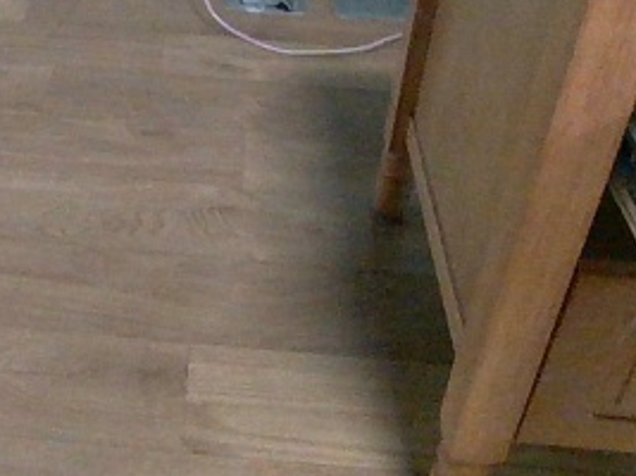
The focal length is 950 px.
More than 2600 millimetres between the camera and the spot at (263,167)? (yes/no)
no
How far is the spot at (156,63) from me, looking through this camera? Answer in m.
1.215
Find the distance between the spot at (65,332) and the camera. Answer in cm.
83.8
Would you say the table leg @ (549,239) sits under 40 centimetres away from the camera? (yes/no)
no
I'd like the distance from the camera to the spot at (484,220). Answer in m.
0.634
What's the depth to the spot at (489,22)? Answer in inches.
25.4
